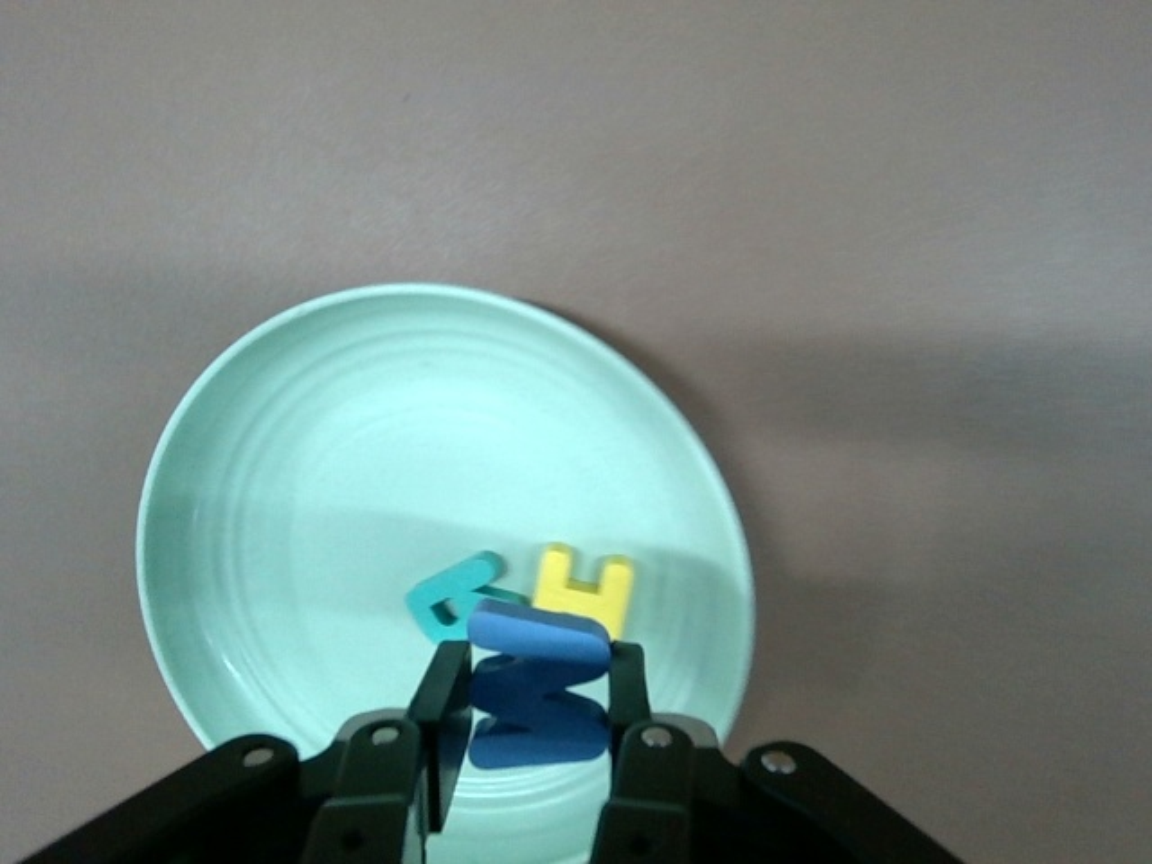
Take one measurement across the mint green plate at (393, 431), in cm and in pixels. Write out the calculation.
Physical span ~ 18.8 cm
Edge pixels: (139, 530), (731, 502)
Span in pixels = sqrt((731 - 139)**2 + (530 - 502)**2) = 593 px
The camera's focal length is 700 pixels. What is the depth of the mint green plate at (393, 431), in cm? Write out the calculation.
Distance = focal length * physical span / span in pixels = 700 * 18.8 / 593 = 22.2 cm
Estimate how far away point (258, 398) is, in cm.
22.7
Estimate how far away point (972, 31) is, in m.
0.191
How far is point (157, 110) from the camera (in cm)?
22.5
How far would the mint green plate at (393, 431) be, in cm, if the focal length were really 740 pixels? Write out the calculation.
Distance = focal length * physical span / span in pixels = 740 * 18.8 / 593 = 23.5 cm
